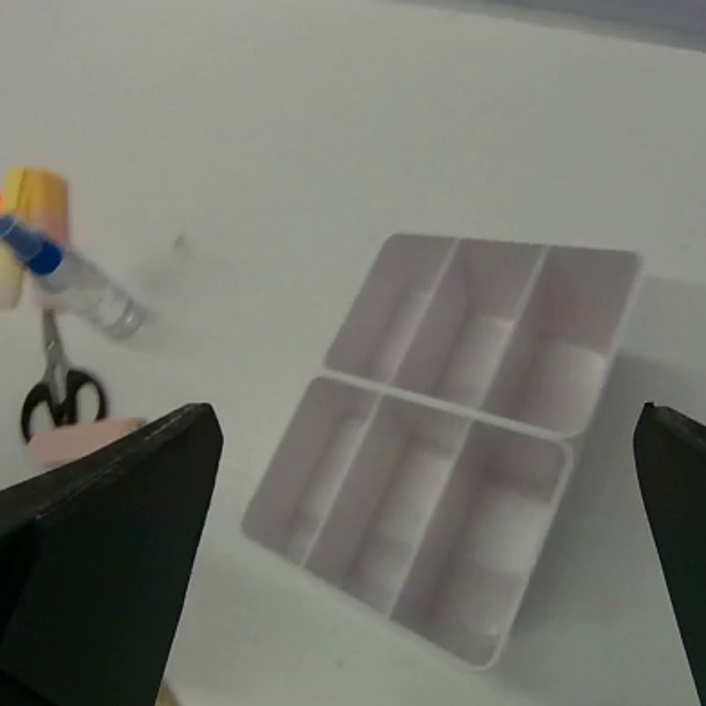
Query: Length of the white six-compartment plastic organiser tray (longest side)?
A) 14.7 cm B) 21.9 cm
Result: B
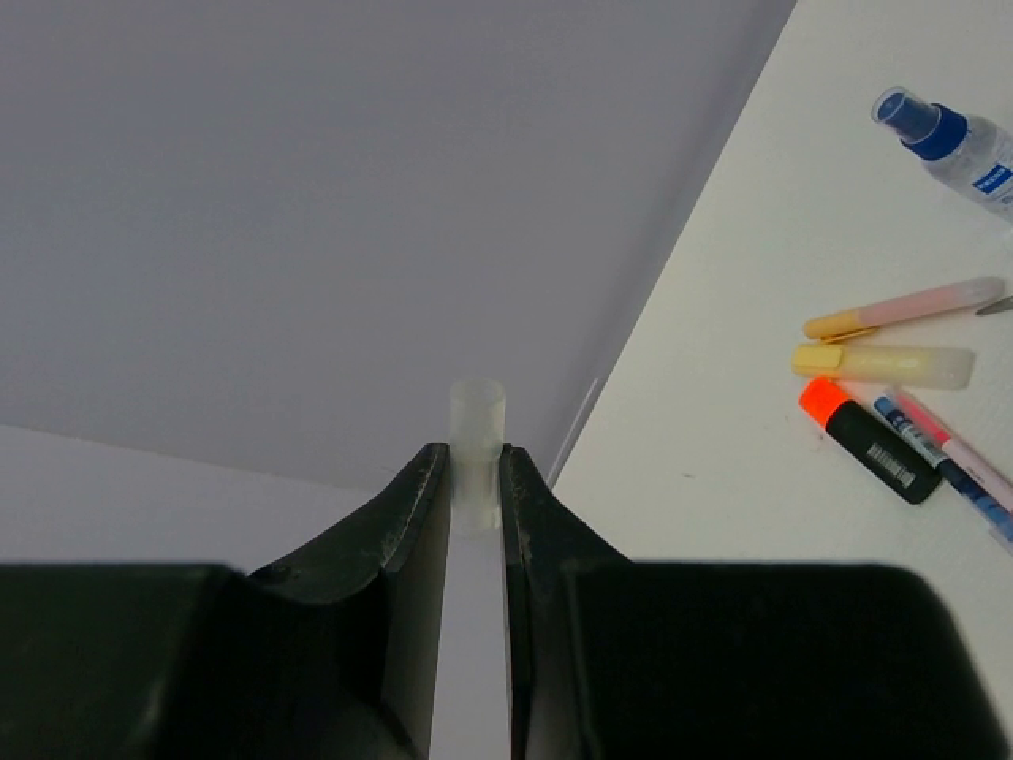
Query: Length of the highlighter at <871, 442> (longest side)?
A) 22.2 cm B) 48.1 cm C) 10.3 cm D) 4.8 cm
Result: C
